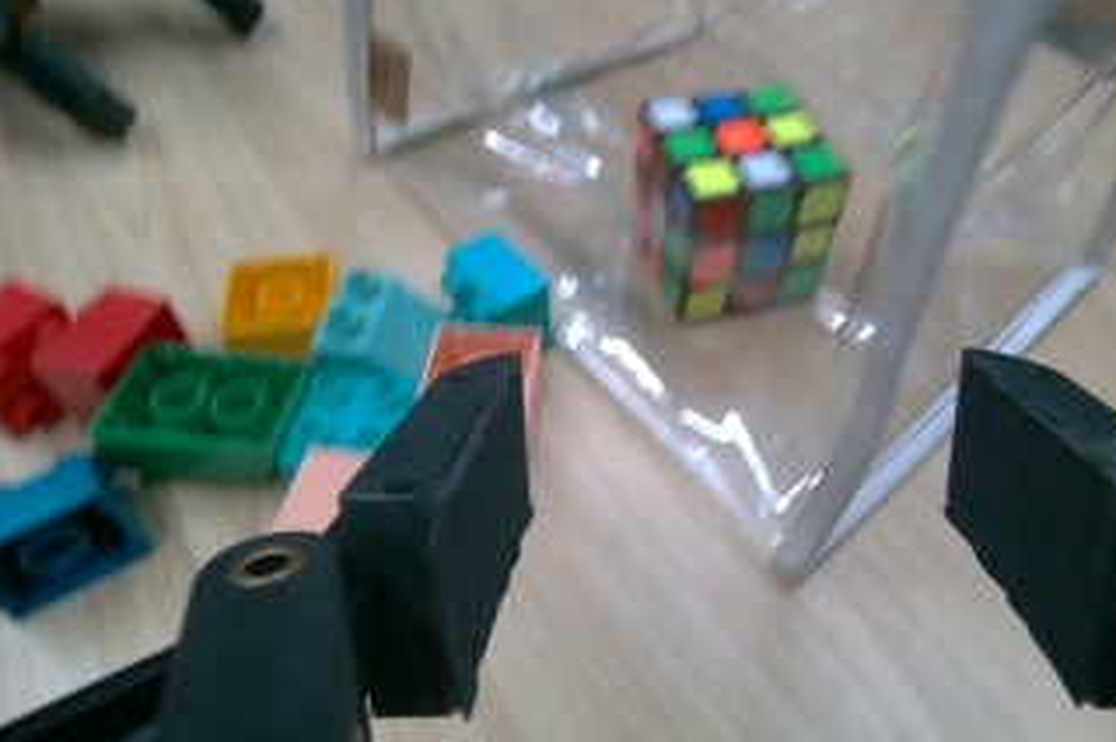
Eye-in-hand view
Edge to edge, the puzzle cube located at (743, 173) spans 7.5 centimeters.
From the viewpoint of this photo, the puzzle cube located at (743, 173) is 24.2 centimeters away.
